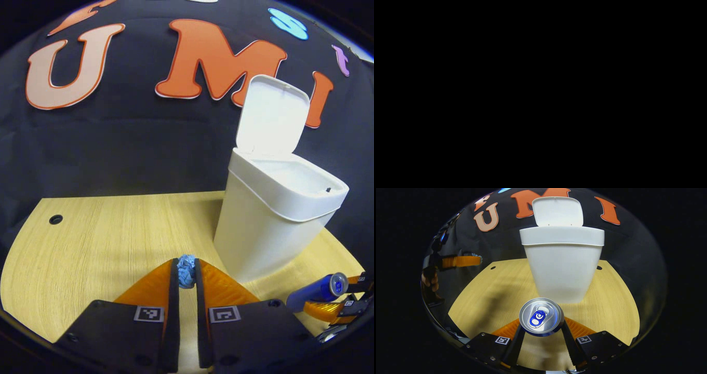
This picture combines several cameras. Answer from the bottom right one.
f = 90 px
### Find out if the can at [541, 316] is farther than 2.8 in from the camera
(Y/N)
Y

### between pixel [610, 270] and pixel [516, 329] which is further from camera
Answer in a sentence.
Pixel [610, 270] is farther.

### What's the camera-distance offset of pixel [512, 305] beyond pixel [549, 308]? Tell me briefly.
Estimated 6.9 in.

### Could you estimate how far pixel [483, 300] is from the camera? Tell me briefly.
Roughly 13.0 in.

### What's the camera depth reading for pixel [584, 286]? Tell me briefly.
8.1 in.

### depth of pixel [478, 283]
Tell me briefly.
Depth: 17.8 in.

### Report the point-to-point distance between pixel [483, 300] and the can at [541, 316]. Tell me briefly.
Estimated: 14.5 in.

